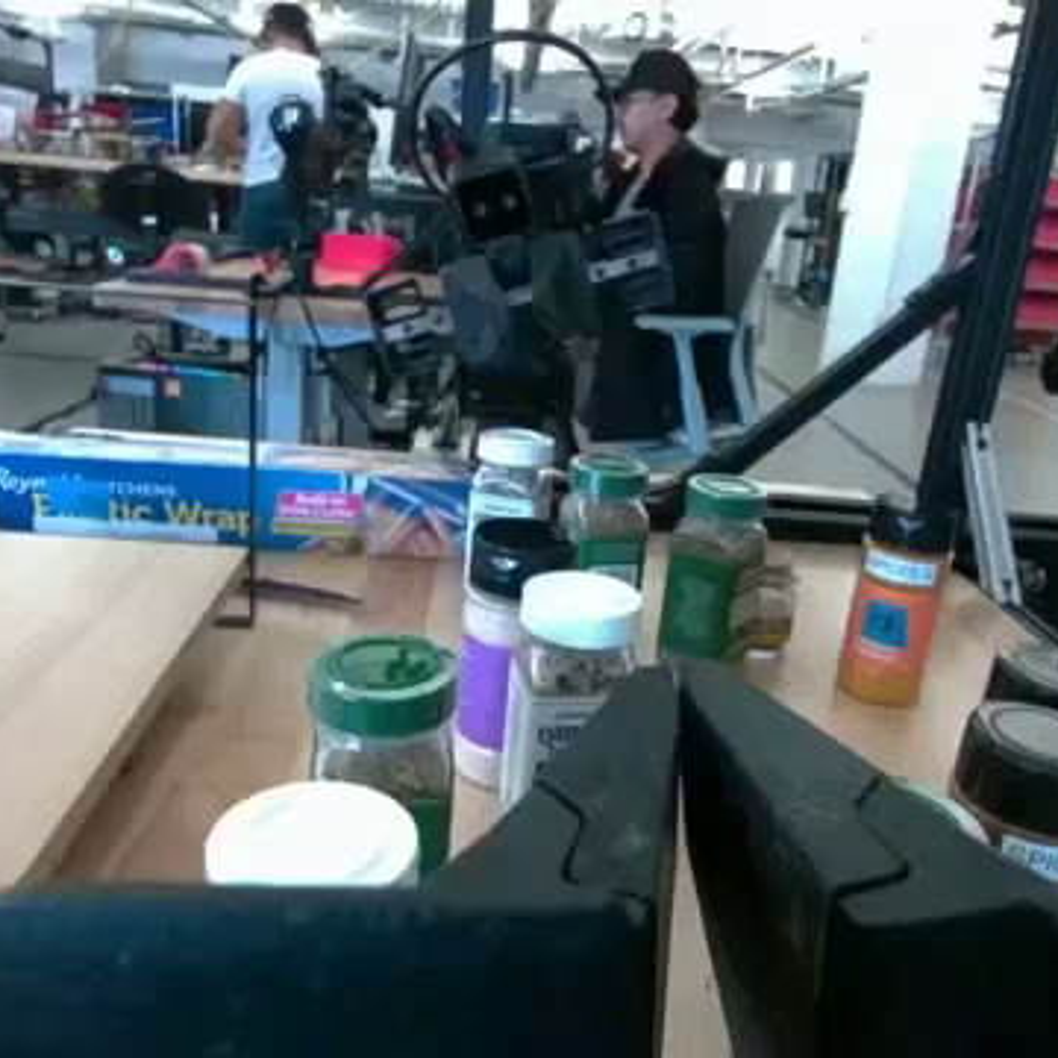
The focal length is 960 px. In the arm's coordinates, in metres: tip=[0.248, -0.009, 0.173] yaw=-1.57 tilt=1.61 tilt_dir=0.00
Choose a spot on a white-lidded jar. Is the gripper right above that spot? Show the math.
White-lidded jar: at (583, 606)
Going straight down, the gripper lands: below the image
Error right in the image ≈ -0.005 m
Error up in the image ≈ 0.205 m
Image right, in the arm's axes = (cos(yaw), sin(yaw)) = (cos(-1.57), sin(-1.57)) = (0.001, -1.000)
Image up, in the arm's axes = (-sin(yaw), cos(yaw)) = (1.000, 0.001)
Move = error right × image right + error up × image up = -0.005 × (0.001, -1.000) + 0.205 × (1.000, 0.001) = (0.205, 0.005) m
New position = tip + move = (0.248, -0.009) + (0.205, 0.005) = (0.453, -0.004) m
Distance to move = √(0.205² + 0.005²) = 0.205 m
Lined up (within 0.02 m)? 0.205 ≥ 0.02, so no
